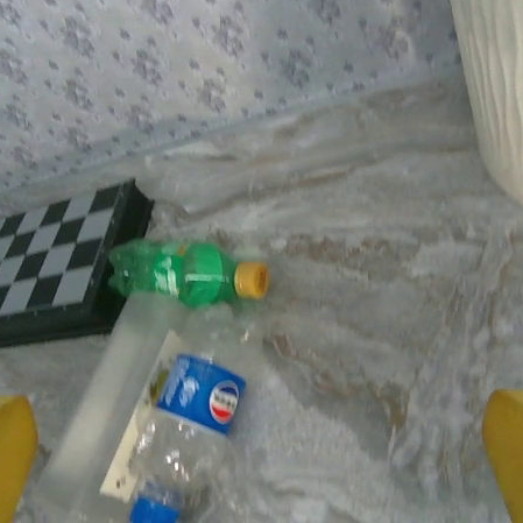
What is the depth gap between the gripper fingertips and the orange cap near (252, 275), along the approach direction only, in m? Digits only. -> 0.253
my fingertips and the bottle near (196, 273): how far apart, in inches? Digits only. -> 11.6
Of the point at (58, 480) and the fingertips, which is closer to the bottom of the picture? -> the point at (58, 480)
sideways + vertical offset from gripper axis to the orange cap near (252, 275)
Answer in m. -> left by 0.003, down by 0.108
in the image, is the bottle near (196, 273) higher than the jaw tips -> yes
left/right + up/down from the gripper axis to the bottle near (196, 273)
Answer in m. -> left by 0.050, down by 0.113
